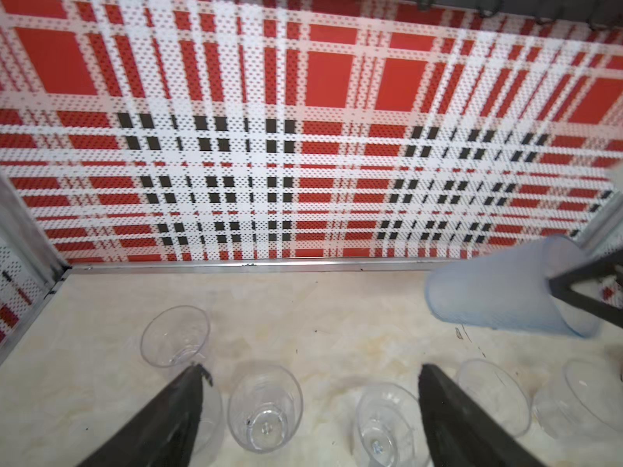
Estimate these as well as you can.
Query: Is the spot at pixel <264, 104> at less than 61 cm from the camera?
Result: yes
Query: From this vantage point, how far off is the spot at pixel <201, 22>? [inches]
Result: 13.2 in from the camera.
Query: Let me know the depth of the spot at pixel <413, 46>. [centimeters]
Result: Close to 38.2 cm.
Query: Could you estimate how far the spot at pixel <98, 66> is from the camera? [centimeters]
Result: Close to 34.9 cm.
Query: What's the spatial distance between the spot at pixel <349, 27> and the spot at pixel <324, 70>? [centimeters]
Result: Looks like 5.9 cm.
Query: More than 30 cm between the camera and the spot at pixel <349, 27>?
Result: yes
